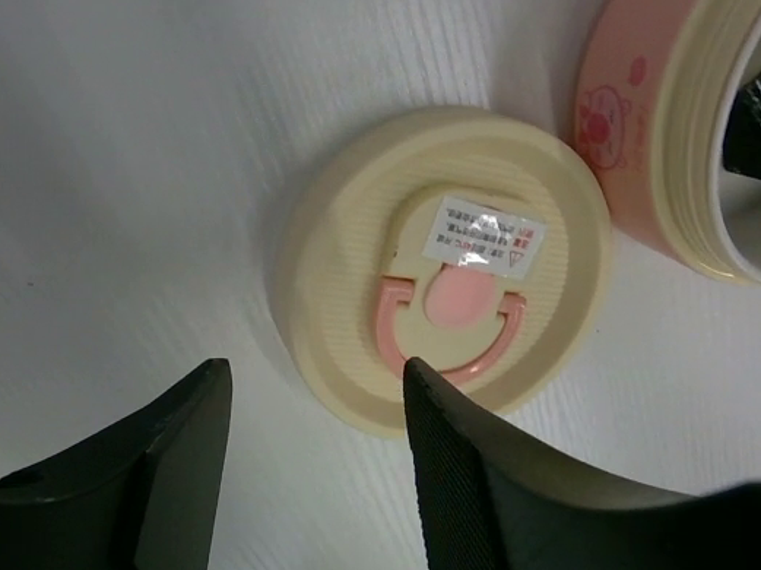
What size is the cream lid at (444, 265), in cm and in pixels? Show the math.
Real span ~ 11.2 cm
Edge pixels: (334, 413), (544, 132)
Span in the image = sqrt((544 - 334)**2 + (413 - 132)**2) = 351 px
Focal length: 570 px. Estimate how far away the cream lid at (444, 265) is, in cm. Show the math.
Distance = focal length * real span / span in the image = 570 * 11.2 / 351 = 18.2 cm
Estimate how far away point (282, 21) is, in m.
0.16
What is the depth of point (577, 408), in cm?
24.9
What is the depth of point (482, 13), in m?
0.17
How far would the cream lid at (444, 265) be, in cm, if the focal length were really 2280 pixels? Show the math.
Distance = focal length * real span / span in the image = 2280 * 11.2 / 351 = 72.8 cm
